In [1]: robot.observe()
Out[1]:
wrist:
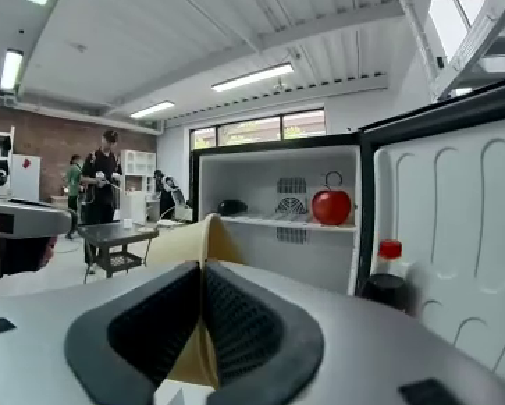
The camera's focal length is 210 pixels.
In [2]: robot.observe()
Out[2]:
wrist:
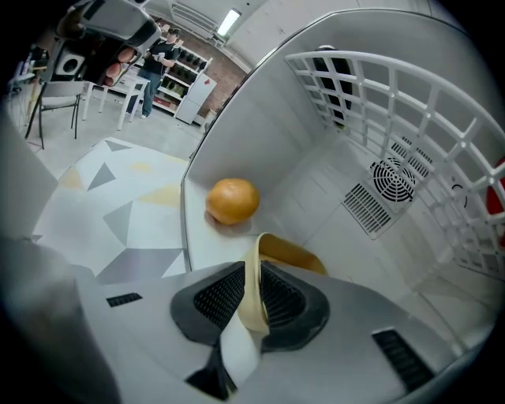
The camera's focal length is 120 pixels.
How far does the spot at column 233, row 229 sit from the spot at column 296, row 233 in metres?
Close to 0.14m.

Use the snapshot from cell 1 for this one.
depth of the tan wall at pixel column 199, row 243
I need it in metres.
I'd estimate 0.13m.

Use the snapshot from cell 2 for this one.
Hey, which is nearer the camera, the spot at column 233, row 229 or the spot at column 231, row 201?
The spot at column 231, row 201 is in front.

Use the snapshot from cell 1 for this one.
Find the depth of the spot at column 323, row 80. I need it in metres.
Roughly 3.38m.

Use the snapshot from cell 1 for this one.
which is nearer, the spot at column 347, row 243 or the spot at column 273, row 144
The spot at column 273, row 144 is the nearer one.

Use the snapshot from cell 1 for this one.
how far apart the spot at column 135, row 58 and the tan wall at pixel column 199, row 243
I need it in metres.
3.26m

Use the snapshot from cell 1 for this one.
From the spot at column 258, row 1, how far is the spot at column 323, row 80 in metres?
About 2.25m, straight-line.

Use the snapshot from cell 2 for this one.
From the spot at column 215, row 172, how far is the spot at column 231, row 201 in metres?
Around 0.08m.

